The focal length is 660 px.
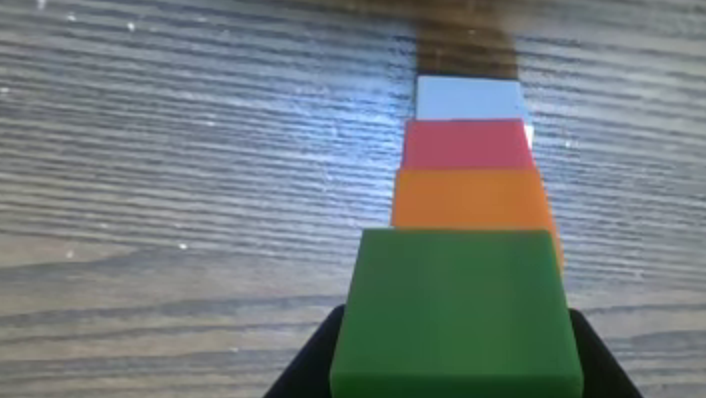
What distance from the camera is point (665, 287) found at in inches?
7.47

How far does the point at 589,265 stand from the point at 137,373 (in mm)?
149

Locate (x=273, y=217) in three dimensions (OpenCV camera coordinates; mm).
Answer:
(-22, 5, 191)

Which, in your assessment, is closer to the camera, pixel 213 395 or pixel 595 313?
pixel 595 313

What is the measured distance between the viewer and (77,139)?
7.22 inches

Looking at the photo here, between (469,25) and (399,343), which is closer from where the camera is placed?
(399,343)

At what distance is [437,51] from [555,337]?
10.1 centimetres

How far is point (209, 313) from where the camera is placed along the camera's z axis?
0.697 feet

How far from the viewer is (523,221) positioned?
96mm

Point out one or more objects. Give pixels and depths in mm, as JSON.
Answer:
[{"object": "orange cube", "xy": [477, 203], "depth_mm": 102}, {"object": "white cube", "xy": [469, 97], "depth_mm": 152}, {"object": "green cube", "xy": [457, 359], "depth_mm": 71}, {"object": "red cube", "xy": [467, 147], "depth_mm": 122}]

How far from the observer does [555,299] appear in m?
0.077

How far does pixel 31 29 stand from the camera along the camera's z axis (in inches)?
6.61

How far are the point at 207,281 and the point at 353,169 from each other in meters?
0.060

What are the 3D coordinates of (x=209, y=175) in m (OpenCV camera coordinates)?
(-0.038, -0.007, 0.185)

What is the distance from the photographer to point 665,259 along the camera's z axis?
7.26 inches

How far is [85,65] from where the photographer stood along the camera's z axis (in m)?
0.171

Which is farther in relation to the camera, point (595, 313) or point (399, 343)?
point (595, 313)
